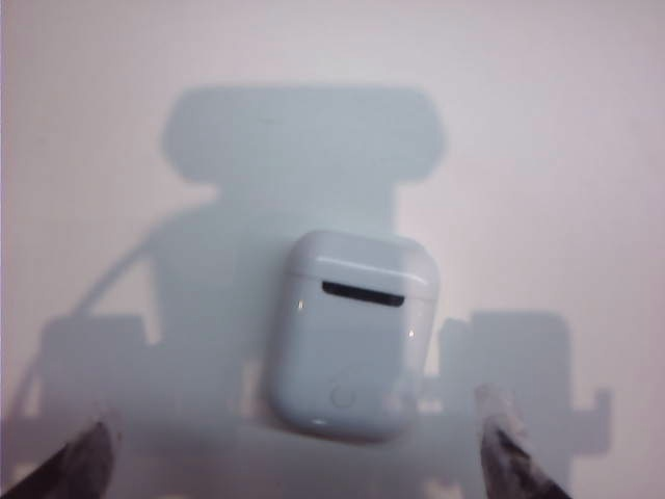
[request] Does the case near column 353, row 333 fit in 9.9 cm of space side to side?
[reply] Yes
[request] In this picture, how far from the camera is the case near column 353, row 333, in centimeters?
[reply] 12.3
